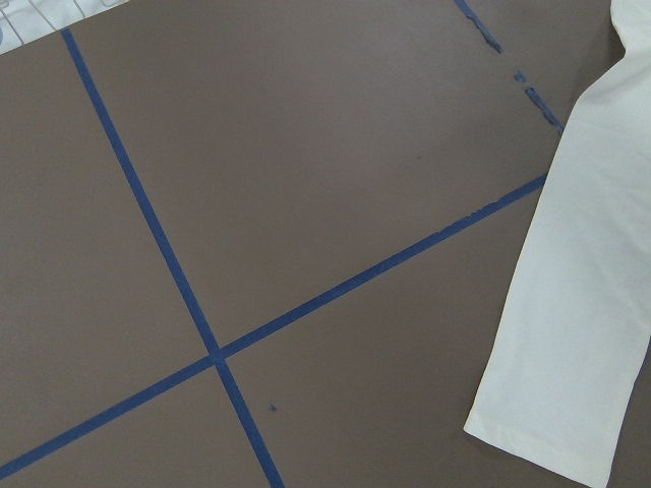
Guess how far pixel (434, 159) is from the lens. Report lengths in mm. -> 470 mm
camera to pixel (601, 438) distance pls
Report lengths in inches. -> 15.5 in
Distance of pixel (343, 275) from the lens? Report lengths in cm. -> 43.5 cm
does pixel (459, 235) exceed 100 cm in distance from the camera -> Nope
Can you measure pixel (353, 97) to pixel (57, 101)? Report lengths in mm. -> 306 mm
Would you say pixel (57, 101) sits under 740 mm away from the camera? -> Yep
